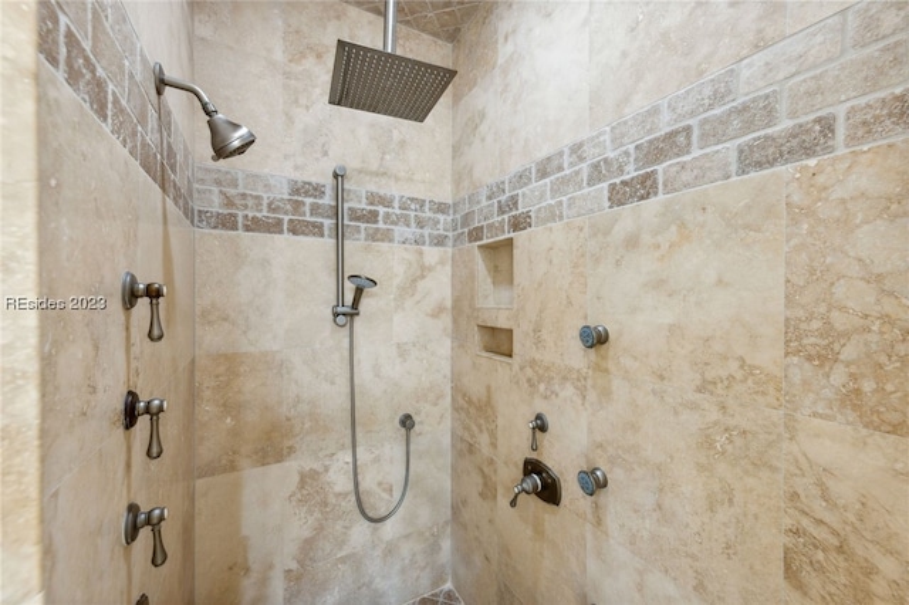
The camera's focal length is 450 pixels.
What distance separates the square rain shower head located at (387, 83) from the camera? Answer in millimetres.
1095 mm.
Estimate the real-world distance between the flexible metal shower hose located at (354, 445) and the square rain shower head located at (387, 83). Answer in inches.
44.1 in.
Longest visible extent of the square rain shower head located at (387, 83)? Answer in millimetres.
275 mm.
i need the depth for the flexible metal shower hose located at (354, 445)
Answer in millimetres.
1511 mm.
